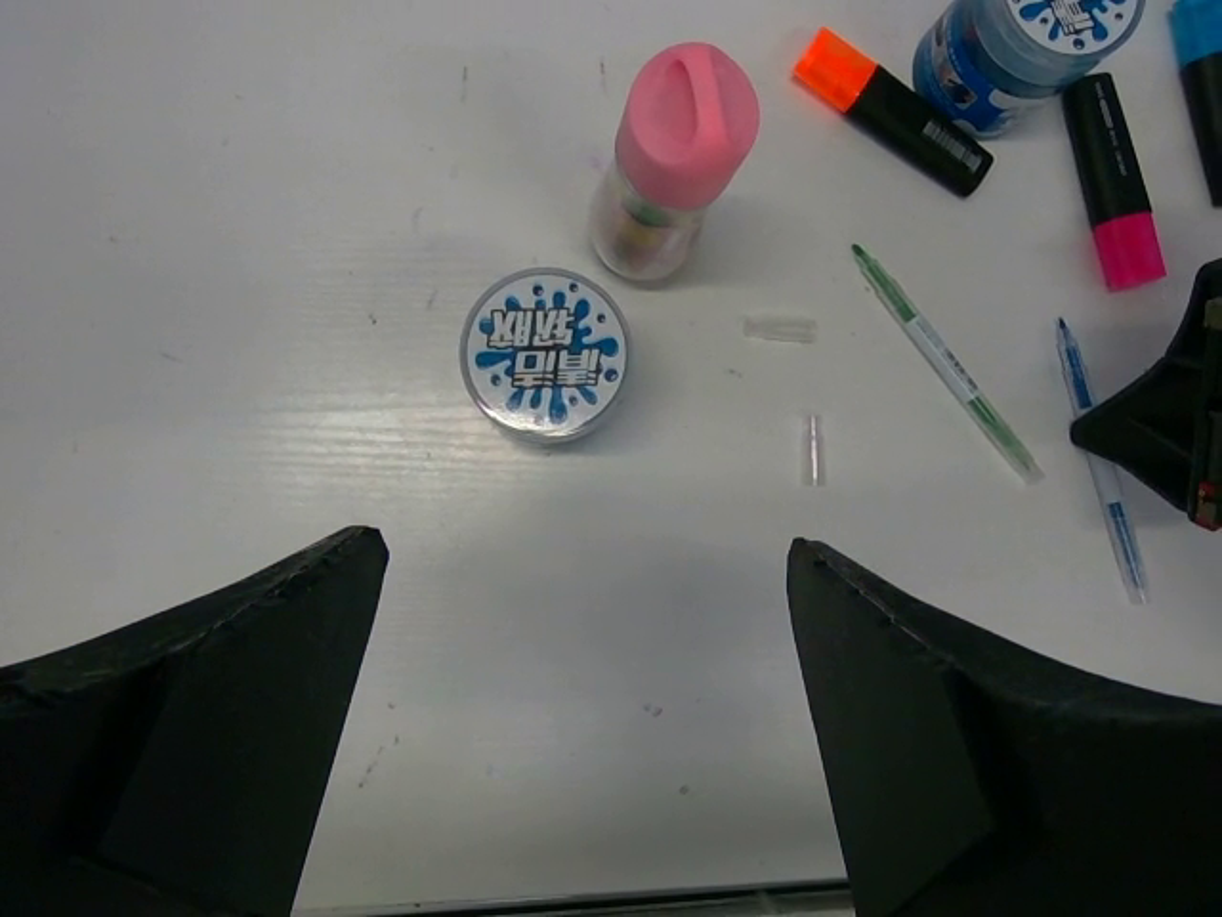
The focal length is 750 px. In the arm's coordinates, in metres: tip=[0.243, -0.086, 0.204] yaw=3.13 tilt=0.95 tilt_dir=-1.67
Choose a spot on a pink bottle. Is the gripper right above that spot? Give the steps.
Pink bottle: at (690, 125)
Where the gripper would land: (547, 529)
Error right in the image ≈ 0.036 m
Error up in the image ≈ 0.122 m
Image right, in the arm's axes = (cos(yaw), sin(yaw)) = (cos(3.13), sin(3.13)) = (-1.000, 0.012)
Image up, in the arm's axes = (-sin(yaw), cos(yaw)) = (-0.012, -1.000)
Move = error right · image right + error up · image up = 0.036 · (-1.000, 0.012) + 0.122 · (-0.012, -1.000) = (-0.037, -0.122) m
Target = tip + move = (0.243, -0.086) + (-0.037, -0.122) = (0.206, -0.208) m
Length of the move = √((-0.037)² + (-0.122)²) = 0.127 m
Lined up (within 0.02 m)? 0.127 ≥ 0.02, so no
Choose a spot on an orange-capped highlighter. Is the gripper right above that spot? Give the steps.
Orange-capped highlighter: at (833, 67)
Where the gripper would land: (547, 529)
Error right in the image ≈ 0.129 m
Error up in the image ≈ 0.215 m
Image right, in the arm's axes = (cos(yaw), sin(yaw)) = (cos(3.13), sin(3.13)) = (-1.000, 0.012)
Image up, in the arm's axes = (-sin(yaw), cos(yaw)) = (-0.012, -1.000)
Move = error right · image right + error up · image up = 0.129 · (-1.000, 0.012) + 0.215 · (-0.012, -1.000) = (-0.132, -0.213) m
Target = tip + move = (0.243, -0.086) + (-0.132, -0.213) = (0.111, -0.299) m
Length of the move = √((-0.132)² + (-0.213)²) = 0.251 m
Lined up (within 0.02 m)? 0.251 ≥ 0.02, so no
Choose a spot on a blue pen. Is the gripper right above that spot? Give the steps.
Blue pen: at (1104, 476)
Where the gripper would land: (547, 529)
Error right in the image ≈ 0.274 m
Error up in the image ≈ 0.027 m
Image right, in the arm's axes = (cos(yaw), sin(yaw)) = (cos(3.13), sin(3.13)) = (-1.000, 0.012)
Image up, in the arm's axes = (-sin(yaw), cos(yaw)) = (-0.012, -1.000)
Move = error right · image right + error up · image up = 0.274 · (-1.000, 0.012) + 0.027 · (-0.012, -1.000) = (-0.274, -0.024) m
Target = tip + move = (0.243, -0.086) + (-0.274, -0.024) = (-0.031, -0.110) m
Length of the move = √((-0.274)² + (-0.024)²) = 0.275 m
Lined up (within 0.02 m)? 0.275 ≥ 0.02, so no
